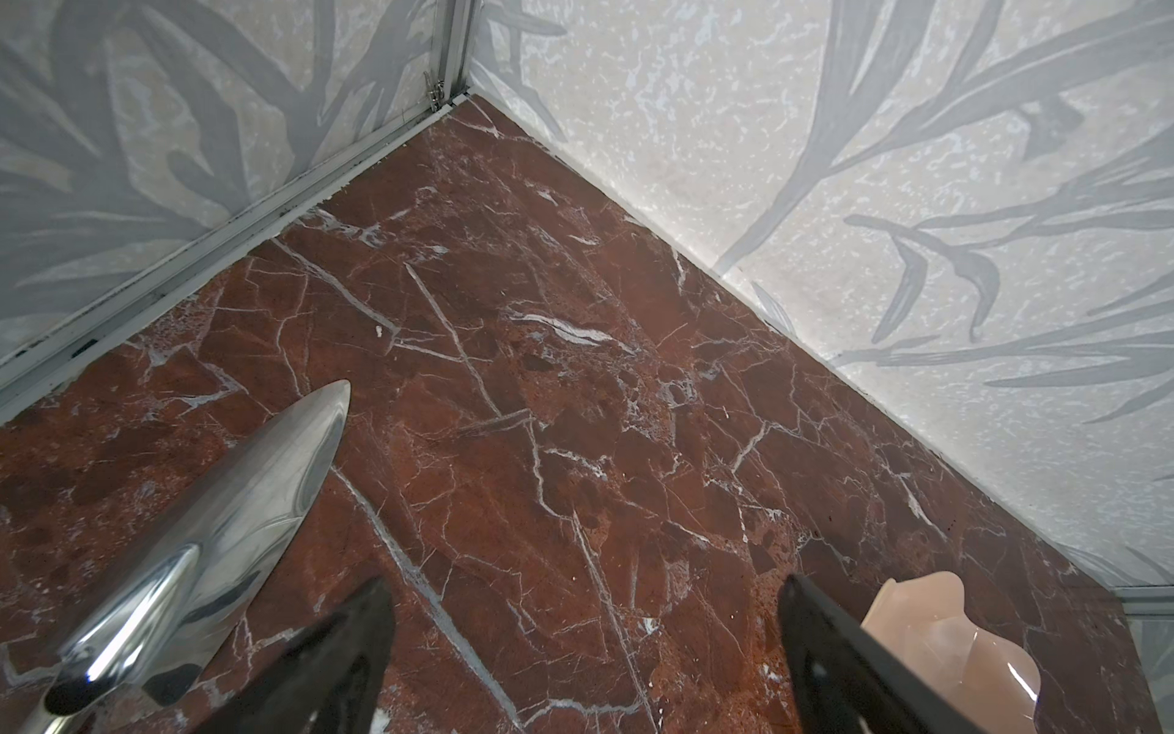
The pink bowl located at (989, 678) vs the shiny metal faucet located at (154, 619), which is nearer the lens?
shiny metal faucet

